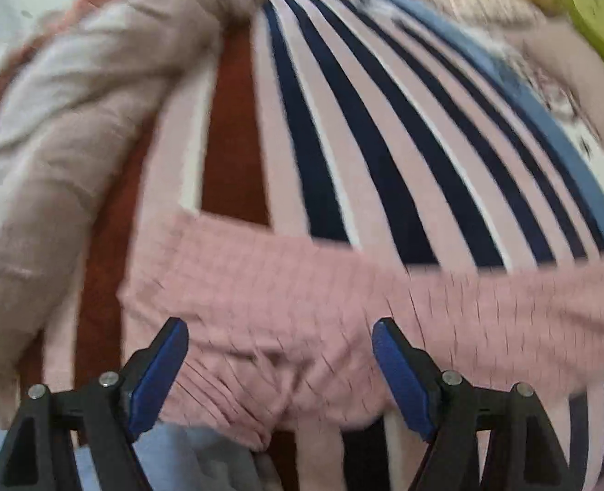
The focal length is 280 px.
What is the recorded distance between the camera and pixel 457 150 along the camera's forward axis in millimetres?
273

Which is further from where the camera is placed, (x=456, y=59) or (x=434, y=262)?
(x=456, y=59)

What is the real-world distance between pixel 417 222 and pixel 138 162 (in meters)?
0.34

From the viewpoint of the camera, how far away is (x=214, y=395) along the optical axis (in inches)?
6.94

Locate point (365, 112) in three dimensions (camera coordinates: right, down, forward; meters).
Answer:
(0.081, -0.162, 0.315)

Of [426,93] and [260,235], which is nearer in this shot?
[260,235]

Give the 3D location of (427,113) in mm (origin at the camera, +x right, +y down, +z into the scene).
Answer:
(162, -166, 306)

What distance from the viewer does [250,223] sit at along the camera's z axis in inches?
10.11

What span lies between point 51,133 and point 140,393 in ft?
1.14

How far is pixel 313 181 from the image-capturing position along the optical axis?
0.27 m

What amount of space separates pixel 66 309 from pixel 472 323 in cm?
39.6

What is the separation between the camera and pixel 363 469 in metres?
0.15

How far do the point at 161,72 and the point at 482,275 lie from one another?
53.0 cm

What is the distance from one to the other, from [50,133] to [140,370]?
341 millimetres

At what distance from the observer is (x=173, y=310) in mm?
222

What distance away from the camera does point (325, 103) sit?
0.33 m

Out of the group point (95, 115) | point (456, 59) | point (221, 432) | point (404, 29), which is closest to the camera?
point (221, 432)

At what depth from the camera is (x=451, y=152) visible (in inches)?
10.74

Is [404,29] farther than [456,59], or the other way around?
[404,29]

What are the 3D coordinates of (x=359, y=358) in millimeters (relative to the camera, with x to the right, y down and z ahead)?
(41, 79, 184)

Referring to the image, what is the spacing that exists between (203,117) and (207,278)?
0.24 m

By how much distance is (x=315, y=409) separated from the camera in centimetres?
17.3

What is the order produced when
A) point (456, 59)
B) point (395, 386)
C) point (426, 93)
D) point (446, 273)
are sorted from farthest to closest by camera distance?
point (456, 59), point (426, 93), point (446, 273), point (395, 386)
